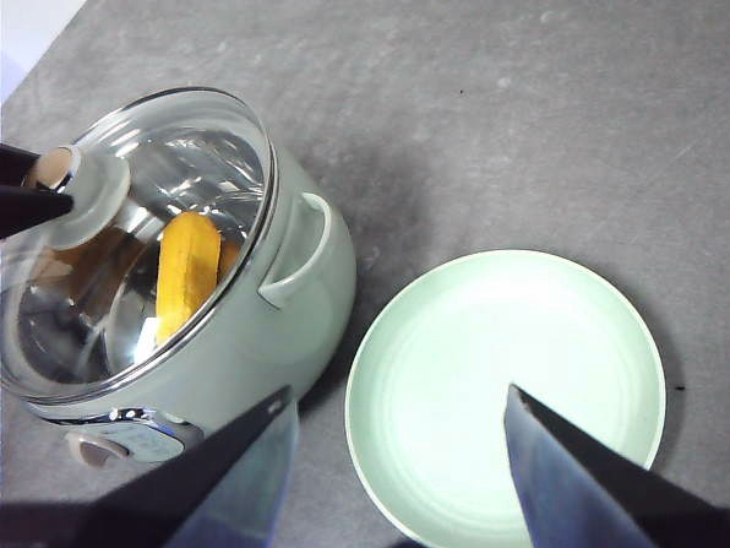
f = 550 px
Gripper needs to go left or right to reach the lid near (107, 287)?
left
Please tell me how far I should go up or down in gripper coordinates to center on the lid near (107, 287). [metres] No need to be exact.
0.09 metres down
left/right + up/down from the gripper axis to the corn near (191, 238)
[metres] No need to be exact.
0.16 metres to the left, then 0.04 metres down
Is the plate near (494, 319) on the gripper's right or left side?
right
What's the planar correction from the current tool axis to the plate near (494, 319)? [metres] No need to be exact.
0.07 metres to the right, then 0.09 metres down
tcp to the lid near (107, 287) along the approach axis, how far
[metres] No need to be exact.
roughly 0.30 metres
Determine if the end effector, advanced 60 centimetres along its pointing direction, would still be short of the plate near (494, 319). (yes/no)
no
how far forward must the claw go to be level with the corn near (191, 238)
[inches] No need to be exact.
roughly 12 inches
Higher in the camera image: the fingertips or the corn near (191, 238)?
the corn near (191, 238)
